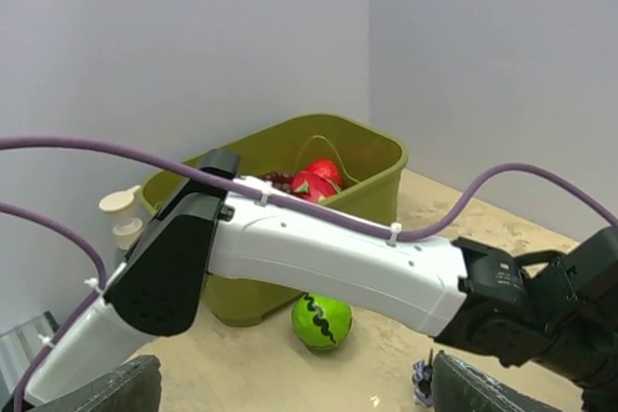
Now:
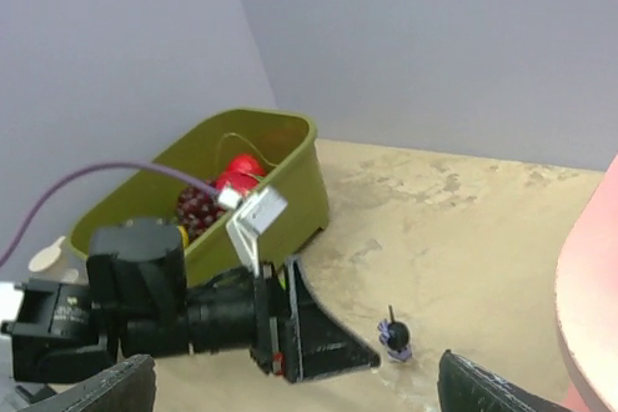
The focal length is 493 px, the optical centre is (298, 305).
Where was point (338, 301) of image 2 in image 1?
[378, 328]
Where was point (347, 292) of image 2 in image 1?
[389, 322]
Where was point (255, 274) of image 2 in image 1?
hidden
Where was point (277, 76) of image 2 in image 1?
[379, 96]
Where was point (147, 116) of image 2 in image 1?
[248, 97]
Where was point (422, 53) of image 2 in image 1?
[531, 116]
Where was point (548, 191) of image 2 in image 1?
hidden
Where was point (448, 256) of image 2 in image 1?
hidden
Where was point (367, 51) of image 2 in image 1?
[477, 99]
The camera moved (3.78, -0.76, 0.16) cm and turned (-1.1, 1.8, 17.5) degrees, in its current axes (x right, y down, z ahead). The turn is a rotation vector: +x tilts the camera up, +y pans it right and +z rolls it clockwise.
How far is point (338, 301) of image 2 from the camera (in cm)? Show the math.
Same point in image 1: (378, 328)
Lens distortion: small
Without the rotation = (378, 328) rotated by (1.1, -1.8, -17.5) degrees = (364, 296)
Shift in x = 364 - 338 = 26 px
Pixels from centre = 364 - 298 = 66 px
Depth = (focal length * move right - pixels from centre * move ahead) / shift = (493 * 3.78 - 66 * 0.16) / 26 = (1863.54 - 10.56) / 26 = 1852.98 / 26 = 71.3 cm
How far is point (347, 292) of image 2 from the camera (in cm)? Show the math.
Same point in image 1: (389, 322)
Lens distortion: small
Without the rotation = (389, 322) rotated by (1.1, -1.8, -17.5) degrees = (373, 287)
Shift in x = 373 - 347 = 26 px
Pixels from centre = 373 - 298 = 75 px
Depth = (focal length * move right - pixels from centre * move ahead) / shift = (493 * 3.78 - 75 * 0.16) / 26 = (1863.54 - 12) / 26 = 1851.54 / 26 = 71.2 cm
